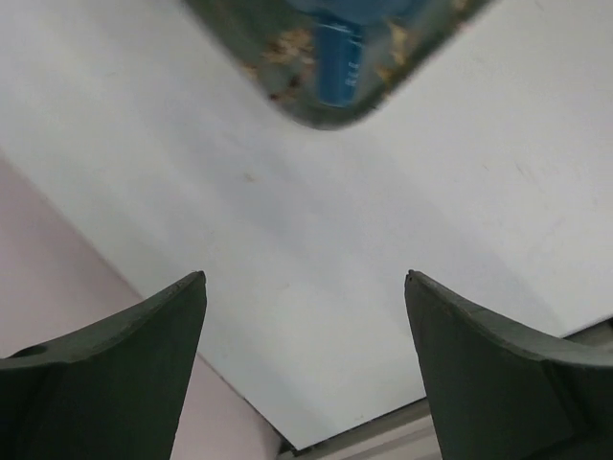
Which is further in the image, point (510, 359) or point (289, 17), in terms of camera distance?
point (289, 17)

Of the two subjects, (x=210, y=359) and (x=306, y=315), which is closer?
(x=306, y=315)

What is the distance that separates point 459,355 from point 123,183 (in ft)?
0.98

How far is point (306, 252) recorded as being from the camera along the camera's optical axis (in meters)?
0.29

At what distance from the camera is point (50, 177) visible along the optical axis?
1.079 feet

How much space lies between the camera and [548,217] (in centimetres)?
24.1

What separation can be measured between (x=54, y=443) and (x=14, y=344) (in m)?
0.32

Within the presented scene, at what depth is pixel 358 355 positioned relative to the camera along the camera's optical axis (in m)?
0.32

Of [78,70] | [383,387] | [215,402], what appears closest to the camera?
[78,70]

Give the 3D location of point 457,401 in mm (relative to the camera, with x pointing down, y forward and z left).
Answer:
(44, 98, -39)

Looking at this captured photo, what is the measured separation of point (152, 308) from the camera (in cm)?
10.4

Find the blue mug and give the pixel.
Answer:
(337, 53)

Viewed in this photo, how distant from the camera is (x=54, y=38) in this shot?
276 mm

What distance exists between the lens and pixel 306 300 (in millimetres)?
314

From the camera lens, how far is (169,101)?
273 mm

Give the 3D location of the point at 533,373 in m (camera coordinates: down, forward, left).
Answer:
(0.024, 0.064, -0.039)

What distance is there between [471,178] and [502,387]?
19.3cm

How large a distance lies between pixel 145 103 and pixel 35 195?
15.7 centimetres
